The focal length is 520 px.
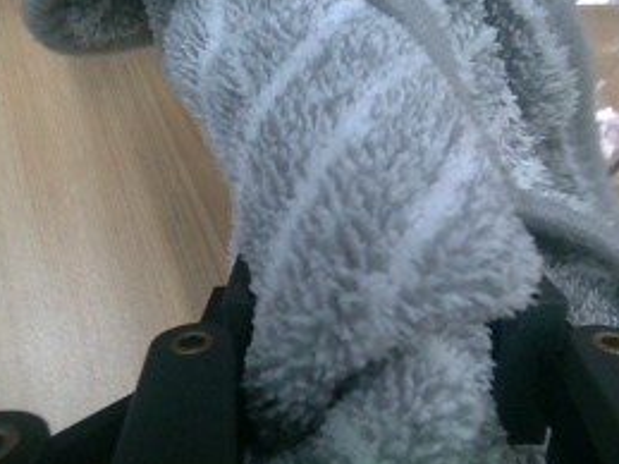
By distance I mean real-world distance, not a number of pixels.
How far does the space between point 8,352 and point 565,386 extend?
0.523 ft

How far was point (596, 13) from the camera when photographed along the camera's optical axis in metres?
0.19

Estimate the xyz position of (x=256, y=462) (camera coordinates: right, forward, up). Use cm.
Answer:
(-0.7, 7.0, -3.1)

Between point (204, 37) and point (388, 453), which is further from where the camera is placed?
point (204, 37)

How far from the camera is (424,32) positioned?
8.5 cm

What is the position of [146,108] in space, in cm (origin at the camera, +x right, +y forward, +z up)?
(-5.9, 19.0, 4.5)

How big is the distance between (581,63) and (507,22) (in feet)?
0.06

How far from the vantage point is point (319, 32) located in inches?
3.16

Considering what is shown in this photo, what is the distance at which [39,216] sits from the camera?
0.18m

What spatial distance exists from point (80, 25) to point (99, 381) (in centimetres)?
10.2

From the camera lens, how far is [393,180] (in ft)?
0.24

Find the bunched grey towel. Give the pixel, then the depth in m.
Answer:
[369,180], 0.072 m

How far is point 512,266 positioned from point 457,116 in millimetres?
24

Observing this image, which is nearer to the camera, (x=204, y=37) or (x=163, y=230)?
(x=204, y=37)

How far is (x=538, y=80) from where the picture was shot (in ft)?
0.32

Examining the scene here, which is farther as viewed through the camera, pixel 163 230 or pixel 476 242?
pixel 163 230

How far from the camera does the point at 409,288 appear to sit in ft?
0.23

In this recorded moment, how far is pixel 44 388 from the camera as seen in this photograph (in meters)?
0.16
